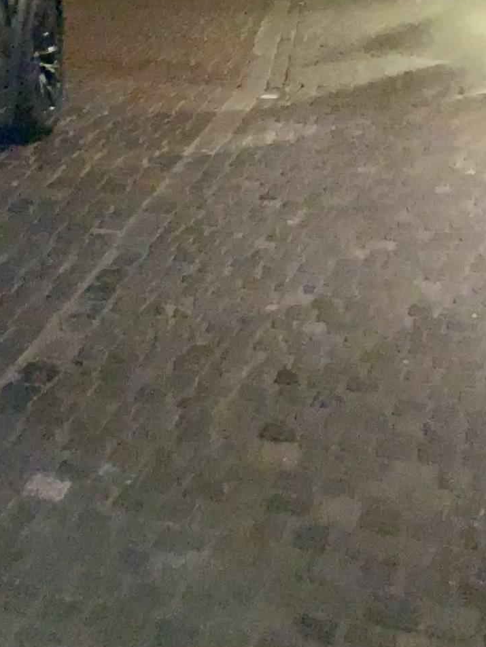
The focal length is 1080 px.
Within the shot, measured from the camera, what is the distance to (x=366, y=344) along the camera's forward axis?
3244mm

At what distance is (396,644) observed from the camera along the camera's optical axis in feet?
6.59

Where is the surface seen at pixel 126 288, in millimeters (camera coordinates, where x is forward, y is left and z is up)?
(3558, 385, 115)

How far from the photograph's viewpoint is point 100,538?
7.48 ft

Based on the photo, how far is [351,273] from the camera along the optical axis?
3783 mm

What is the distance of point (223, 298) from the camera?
3.52 metres

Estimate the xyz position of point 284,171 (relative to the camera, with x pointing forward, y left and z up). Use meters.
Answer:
(4.89, -0.18, 0.68)

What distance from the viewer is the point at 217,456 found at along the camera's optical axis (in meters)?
2.61

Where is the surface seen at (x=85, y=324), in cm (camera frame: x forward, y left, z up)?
(328, 48, 0)

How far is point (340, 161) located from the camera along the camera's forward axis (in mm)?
5068

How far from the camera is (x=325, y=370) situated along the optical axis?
3073 millimetres

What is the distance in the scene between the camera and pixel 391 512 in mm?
2423
